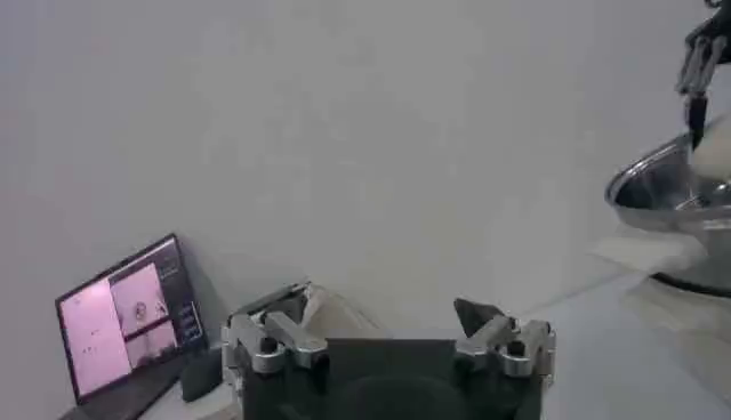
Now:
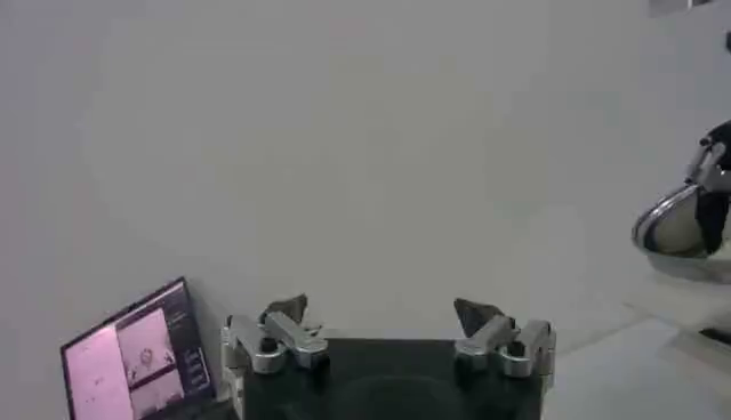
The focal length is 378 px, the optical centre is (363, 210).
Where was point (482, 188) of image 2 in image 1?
[469, 150]
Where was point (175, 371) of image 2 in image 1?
[168, 323]
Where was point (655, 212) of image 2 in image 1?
[629, 172]
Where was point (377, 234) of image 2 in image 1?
[365, 193]
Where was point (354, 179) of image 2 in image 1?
[344, 139]
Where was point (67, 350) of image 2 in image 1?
[62, 303]
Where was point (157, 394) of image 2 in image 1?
[151, 344]
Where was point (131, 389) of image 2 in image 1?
[127, 340]
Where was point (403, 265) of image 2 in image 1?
[390, 224]
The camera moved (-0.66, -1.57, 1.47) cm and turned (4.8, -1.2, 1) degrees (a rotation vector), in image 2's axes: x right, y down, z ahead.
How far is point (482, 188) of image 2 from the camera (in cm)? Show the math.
Match in image 1: (469, 150)
Lens distortion: small
Corrected for the turn = (469, 150) rotated by (-4.8, 1.2, -1) degrees = (476, 180)
Disparity in y = 180 - 188 = -8 px, too small to triangulate
Depth ≈ 64.8 cm
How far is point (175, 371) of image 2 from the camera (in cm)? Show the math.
Match in image 1: (168, 323)
Lens distortion: small
Corrected for the turn = (168, 323) rotated by (-4.8, 1.2, -1) degrees = (175, 360)
Disparity in y = 360 - 371 = -11 px
Pixels from centre = 360 - 210 = 150 px
Depth = (focal length * move down - pixels from centre * move ahead) / disparity = (378 * (-1.57) - 150 * 1.47) / (-11) = (-593.46 - 220.5) / (-11) = -813.96 / (-11) = 74.0 cm
